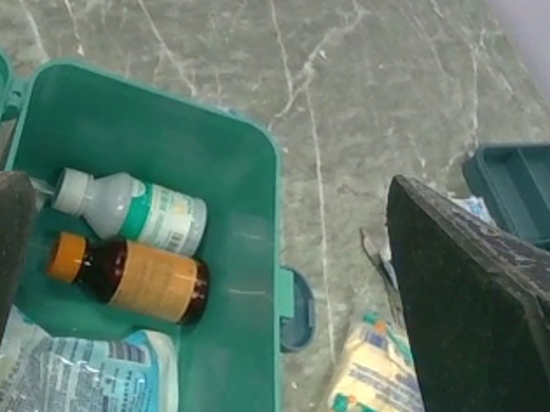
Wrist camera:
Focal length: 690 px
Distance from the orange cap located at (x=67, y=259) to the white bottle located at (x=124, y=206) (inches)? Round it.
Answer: 2 in.
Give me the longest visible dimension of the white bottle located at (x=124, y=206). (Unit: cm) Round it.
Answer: 10 cm.
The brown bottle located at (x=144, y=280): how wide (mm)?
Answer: 38 mm.
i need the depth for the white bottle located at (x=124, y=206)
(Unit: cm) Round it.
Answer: 45 cm.
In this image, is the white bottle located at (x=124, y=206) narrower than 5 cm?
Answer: Yes.
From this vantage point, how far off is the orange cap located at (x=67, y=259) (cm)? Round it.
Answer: 41 cm.
